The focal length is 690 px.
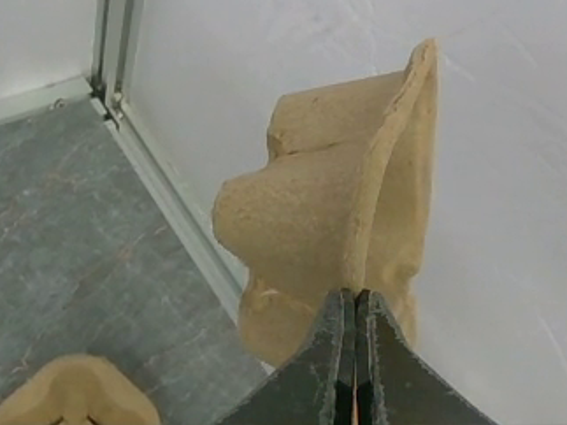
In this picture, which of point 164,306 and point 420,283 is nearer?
point 420,283

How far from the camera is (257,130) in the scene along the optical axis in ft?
1.871

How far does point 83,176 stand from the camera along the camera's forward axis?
66.7 cm

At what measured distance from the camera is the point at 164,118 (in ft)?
2.286

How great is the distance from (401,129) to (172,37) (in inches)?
19.17

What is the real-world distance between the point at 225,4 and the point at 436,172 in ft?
0.735

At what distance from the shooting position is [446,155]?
0.405 metres

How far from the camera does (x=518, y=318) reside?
40.9cm

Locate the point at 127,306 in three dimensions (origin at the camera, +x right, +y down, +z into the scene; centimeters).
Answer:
(-13.3, 8.1, 61.6)

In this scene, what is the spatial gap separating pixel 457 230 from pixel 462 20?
0.133 metres

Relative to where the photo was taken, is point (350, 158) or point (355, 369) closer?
point (355, 369)

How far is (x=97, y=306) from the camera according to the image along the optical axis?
23.99 inches

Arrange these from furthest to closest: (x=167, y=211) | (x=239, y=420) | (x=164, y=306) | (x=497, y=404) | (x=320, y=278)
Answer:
(x=167, y=211)
(x=164, y=306)
(x=497, y=404)
(x=320, y=278)
(x=239, y=420)

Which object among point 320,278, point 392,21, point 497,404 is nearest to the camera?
point 320,278

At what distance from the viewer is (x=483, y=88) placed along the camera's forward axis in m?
0.363

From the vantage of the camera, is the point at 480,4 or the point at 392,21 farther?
the point at 392,21

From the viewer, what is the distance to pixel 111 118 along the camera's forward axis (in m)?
0.721

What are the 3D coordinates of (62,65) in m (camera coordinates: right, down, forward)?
(-0.217, -0.146, 0.707)

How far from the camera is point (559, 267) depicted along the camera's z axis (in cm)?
36.8

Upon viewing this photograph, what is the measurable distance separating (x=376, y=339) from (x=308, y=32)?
384 mm

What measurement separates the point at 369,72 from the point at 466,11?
92mm

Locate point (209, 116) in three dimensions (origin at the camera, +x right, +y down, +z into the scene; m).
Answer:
(-0.064, -0.086, 0.624)

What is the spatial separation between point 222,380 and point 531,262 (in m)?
0.317
